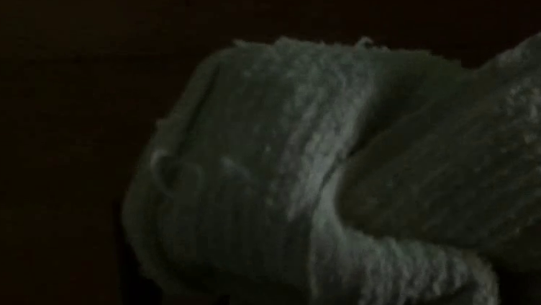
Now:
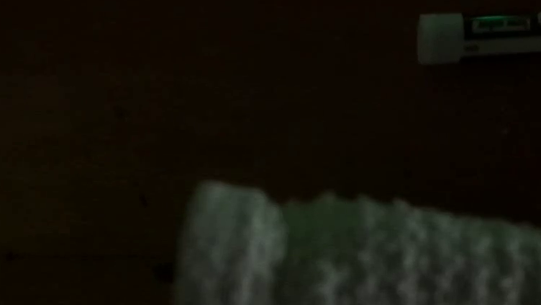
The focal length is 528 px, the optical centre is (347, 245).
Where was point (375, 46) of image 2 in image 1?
out of view
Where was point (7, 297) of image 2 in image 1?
[83, 97]
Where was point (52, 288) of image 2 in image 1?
[120, 86]
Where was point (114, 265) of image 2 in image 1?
[171, 63]
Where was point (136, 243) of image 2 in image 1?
[188, 42]
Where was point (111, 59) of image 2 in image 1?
out of view
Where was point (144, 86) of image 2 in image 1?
out of view
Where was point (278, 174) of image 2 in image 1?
out of view
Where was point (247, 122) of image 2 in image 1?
out of view
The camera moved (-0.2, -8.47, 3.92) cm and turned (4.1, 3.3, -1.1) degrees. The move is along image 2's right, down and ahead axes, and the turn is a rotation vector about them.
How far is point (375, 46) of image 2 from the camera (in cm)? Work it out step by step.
In image 1: out of view, so can't triangulate
Depth by eye ≈ 21.5 cm
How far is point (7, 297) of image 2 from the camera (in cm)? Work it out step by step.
In image 1: (83, 97)
Lens distortion: small
Without the rotation = (83, 97) rotated by (-4.1, -3.3, 1.1) degrees = (52, 128)
Parallax in y = 128 − 297 = -169 px
Pixels from centre = 128 − 245 = -117 px
Depth = (focal length × move down − pixels from centre × move ahead) / parallax = (528 × (-8.47) − (-117) × 3.92) / (-169) = (-4472.16 − (-458.64)) / (-169) = -4013.52 / (-169) = 23.7 cm
